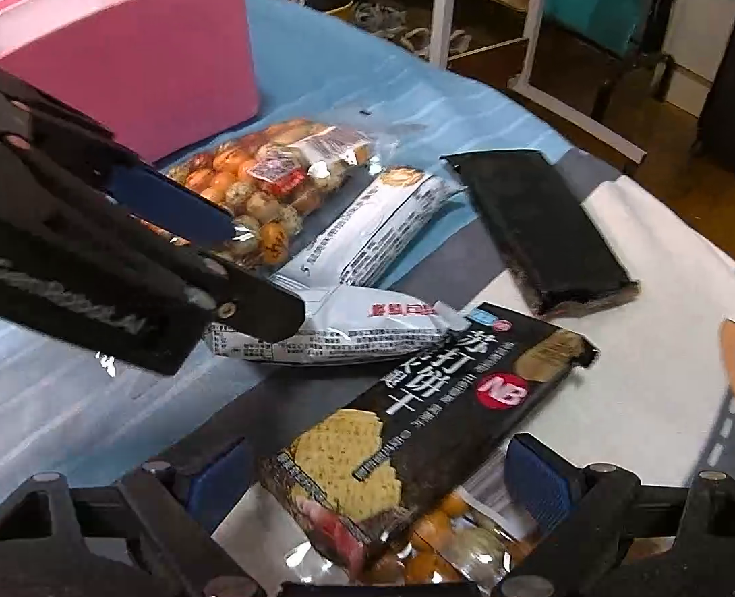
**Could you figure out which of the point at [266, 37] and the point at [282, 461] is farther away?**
the point at [266, 37]

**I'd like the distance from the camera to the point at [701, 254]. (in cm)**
25.4 centimeters

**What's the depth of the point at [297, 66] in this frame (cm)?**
37.1 centimeters

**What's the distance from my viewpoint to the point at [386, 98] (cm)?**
34.0 centimeters

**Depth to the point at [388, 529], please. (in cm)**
13.5 centimeters

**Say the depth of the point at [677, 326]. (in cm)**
21.8 centimeters

